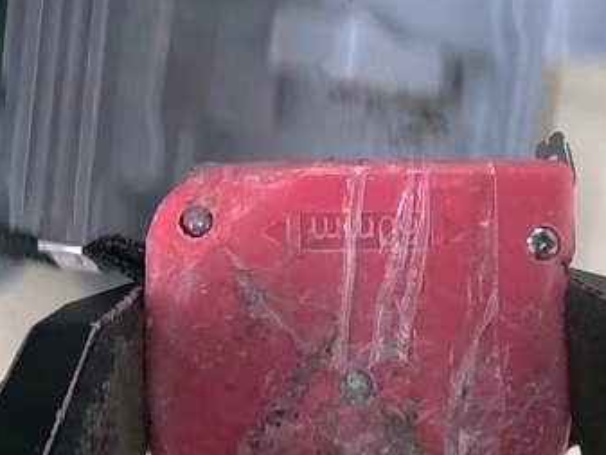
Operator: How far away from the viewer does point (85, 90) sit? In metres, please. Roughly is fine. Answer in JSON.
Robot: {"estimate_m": 0.18}
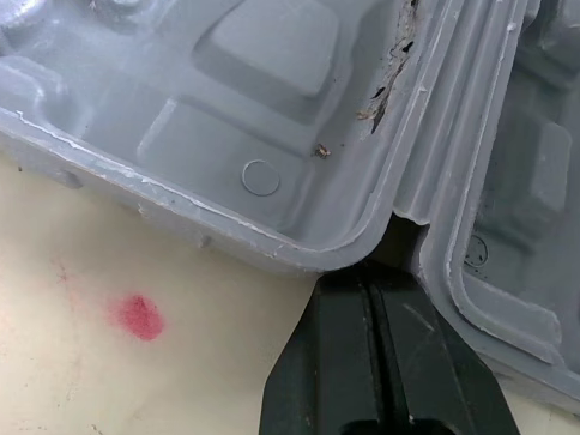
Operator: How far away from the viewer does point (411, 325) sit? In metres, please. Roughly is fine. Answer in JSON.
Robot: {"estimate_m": 0.07}
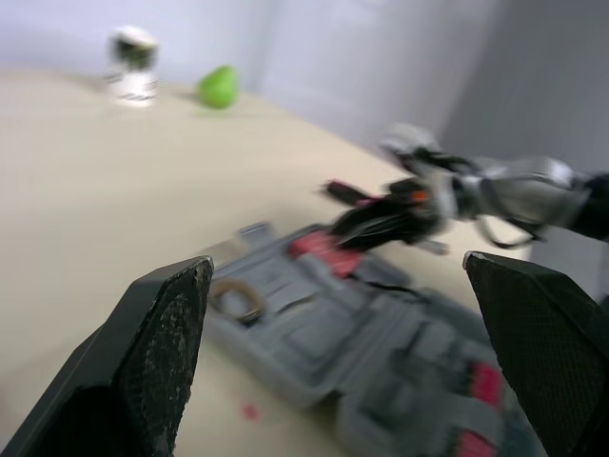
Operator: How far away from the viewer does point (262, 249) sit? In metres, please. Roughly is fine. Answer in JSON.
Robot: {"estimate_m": 0.33}
